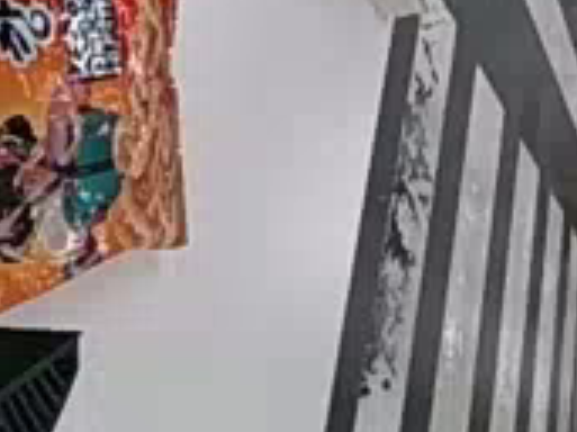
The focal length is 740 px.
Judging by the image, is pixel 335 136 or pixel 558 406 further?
pixel 558 406

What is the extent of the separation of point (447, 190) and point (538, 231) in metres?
1.815

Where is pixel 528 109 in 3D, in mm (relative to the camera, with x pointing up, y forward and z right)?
(651, 4365, 1474)

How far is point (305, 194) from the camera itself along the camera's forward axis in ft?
1.997

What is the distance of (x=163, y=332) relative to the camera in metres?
0.469

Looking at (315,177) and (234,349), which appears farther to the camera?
(315,177)

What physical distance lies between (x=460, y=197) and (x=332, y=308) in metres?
2.789

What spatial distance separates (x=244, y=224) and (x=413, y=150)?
2.328 m

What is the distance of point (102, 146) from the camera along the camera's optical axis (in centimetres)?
34.1

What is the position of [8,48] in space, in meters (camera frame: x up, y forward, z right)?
(0.066, 0.292, -0.110)

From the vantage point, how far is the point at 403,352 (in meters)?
2.808

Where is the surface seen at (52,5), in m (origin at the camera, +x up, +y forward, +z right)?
(0.089, 0.307, -0.098)

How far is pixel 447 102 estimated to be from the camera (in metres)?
3.106

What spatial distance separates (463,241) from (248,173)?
2977mm

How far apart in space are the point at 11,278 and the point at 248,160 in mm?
242

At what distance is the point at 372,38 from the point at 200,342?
36.0cm

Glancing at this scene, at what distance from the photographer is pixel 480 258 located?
3610 millimetres

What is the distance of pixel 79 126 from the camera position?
1.074 ft

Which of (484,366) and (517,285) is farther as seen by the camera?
(517,285)

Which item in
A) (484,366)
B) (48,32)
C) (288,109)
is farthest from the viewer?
(484,366)

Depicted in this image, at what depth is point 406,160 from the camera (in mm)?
2753

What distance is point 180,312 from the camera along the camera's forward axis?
0.481 metres

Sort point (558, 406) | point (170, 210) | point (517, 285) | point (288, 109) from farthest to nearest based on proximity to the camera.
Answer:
point (558, 406), point (517, 285), point (288, 109), point (170, 210)
